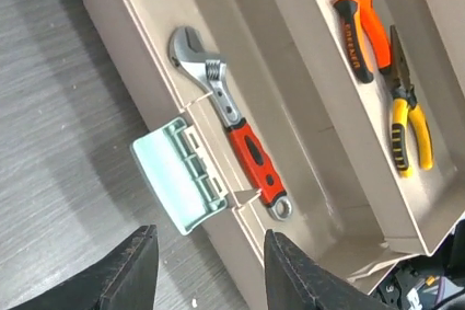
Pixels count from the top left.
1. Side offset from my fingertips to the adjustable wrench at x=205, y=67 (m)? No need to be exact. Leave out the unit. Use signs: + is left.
0.01
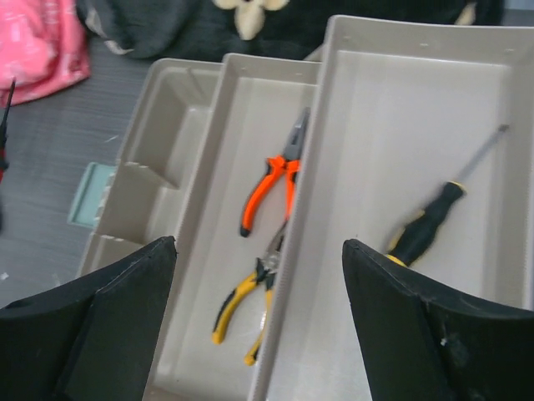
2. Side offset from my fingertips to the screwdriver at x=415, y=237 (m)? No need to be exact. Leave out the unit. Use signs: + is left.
-0.12
